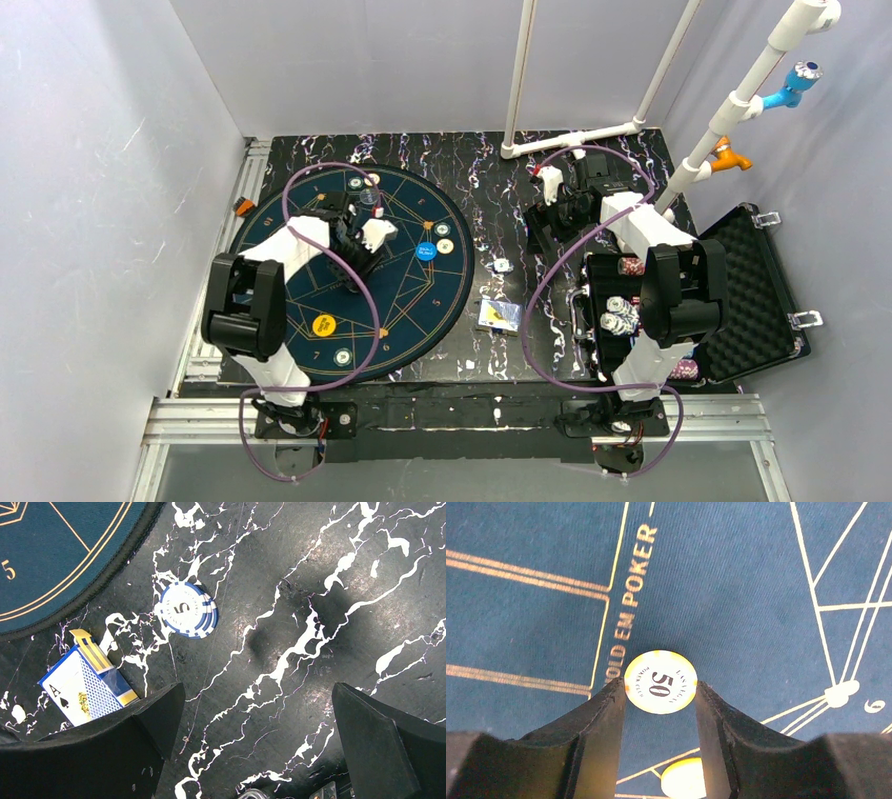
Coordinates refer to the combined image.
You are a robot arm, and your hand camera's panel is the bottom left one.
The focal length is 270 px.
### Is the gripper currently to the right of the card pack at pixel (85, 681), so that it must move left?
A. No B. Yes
B. Yes

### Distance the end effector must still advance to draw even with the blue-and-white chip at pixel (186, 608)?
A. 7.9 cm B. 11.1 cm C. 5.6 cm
A. 7.9 cm

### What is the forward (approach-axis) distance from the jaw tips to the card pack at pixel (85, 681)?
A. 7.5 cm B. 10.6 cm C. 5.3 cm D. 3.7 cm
C. 5.3 cm

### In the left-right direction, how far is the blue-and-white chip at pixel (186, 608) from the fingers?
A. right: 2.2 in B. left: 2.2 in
B. left: 2.2 in

